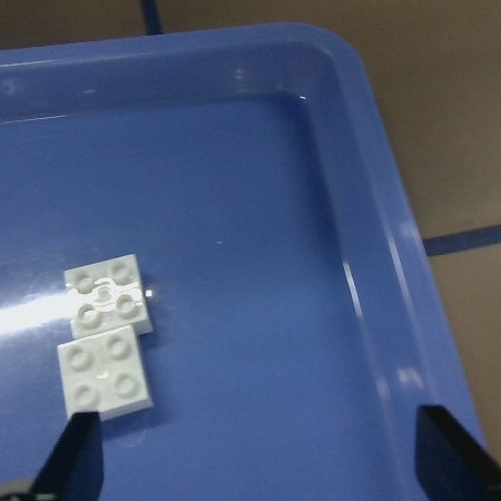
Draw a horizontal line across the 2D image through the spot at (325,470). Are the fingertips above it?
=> yes
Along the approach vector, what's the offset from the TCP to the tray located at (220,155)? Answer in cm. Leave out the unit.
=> 13.2
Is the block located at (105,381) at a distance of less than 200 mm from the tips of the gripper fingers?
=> yes
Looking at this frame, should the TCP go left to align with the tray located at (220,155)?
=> yes
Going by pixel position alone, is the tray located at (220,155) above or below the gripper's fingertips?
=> above
